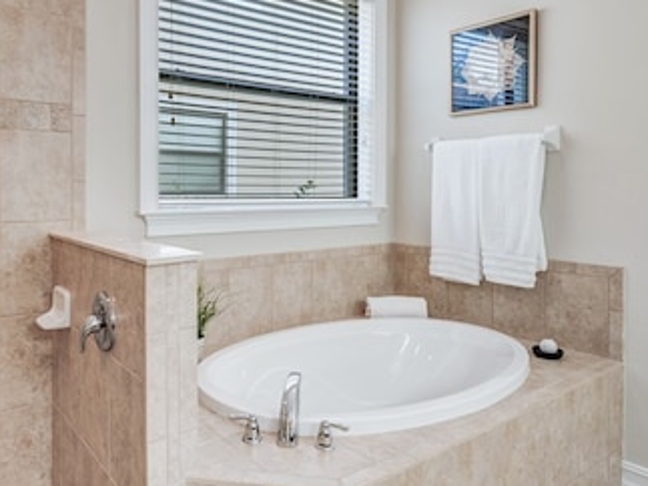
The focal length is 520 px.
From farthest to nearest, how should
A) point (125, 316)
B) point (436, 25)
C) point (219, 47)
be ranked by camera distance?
1. point (436, 25)
2. point (219, 47)
3. point (125, 316)

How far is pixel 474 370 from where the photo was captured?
2309 millimetres

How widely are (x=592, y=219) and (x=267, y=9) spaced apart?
1.63m

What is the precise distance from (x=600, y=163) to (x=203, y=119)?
160 centimetres

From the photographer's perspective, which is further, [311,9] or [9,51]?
[311,9]

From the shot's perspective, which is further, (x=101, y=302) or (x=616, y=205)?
(x=616, y=205)

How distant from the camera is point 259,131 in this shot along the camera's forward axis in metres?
2.34

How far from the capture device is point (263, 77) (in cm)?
232

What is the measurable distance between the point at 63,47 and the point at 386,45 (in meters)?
1.70

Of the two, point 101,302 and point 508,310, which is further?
point 508,310

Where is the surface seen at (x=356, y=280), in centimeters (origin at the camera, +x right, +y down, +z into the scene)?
(14, 18, 273)

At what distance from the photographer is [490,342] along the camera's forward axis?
2.30 metres

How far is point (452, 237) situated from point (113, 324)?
1.75m

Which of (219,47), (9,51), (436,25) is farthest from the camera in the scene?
(436,25)

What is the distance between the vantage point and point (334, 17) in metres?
2.57

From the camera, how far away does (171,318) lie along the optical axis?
114 centimetres

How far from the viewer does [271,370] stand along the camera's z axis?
214cm

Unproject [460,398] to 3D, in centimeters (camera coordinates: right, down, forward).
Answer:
(38, 45, 164)

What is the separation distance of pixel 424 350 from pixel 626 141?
116 cm

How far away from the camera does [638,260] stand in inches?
83.2

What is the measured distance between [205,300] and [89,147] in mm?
763

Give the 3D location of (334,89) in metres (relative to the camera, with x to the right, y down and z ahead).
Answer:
(0.03, -0.79, 2.62)

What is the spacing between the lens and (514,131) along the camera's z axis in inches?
94.7
